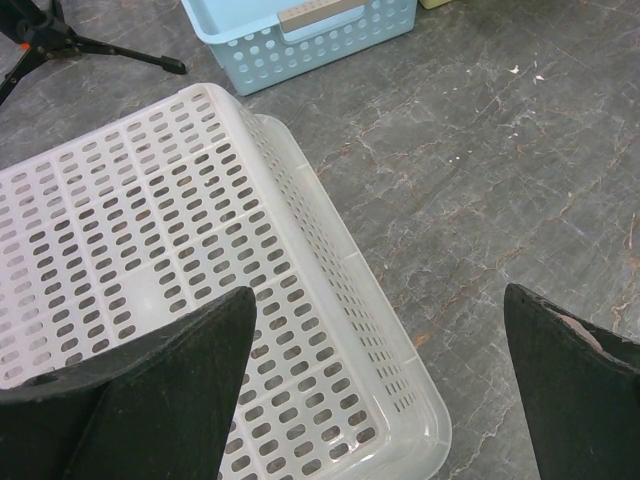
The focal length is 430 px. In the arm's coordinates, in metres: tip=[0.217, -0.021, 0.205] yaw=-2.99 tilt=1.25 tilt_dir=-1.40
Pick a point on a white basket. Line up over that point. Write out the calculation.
White basket: at (171, 210)
Spot straight below the gripper: (392, 351)
Gap right in the picture ≈ -0.136 m
Gap up in the picture ≈ 0.079 m
Picture right, in the arm's axes = (cos(yaw), sin(yaw)) = (cos(-2.99), sin(-2.99)) = (-0.989, -0.151)
Picture up, in the arm's axes = (-sin(yaw), cos(yaw)) = (0.151, -0.989)
Move = gap right × picture right + gap up × picture up = -0.136 × (-0.989, -0.151) + 0.079 × (0.151, -0.989) = (0.146, -0.058) m
Target = tip + move = (0.217, -0.021) + (0.146, -0.058) = (0.363, -0.079) m
Length of the move = √(0.146² + (-0.058)²) = 0.157 m
Lined up already (within 0.02 m)? 0.157 ≥ 0.02, so no
